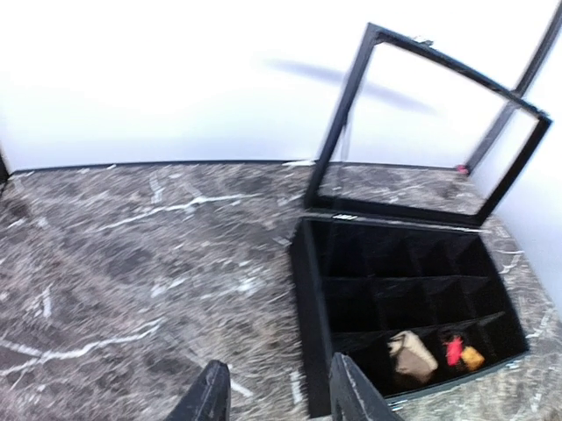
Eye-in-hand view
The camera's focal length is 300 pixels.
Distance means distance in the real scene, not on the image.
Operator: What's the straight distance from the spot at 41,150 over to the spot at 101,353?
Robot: Around 367 mm.
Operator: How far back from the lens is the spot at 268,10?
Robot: That's 370 mm.
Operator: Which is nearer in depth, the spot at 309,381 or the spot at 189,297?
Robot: Should be the spot at 309,381.
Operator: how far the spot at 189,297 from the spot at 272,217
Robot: ~187 mm
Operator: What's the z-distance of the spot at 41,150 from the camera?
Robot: Roughly 413 mm from the viewpoint.
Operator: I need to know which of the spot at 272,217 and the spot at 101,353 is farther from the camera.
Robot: the spot at 272,217
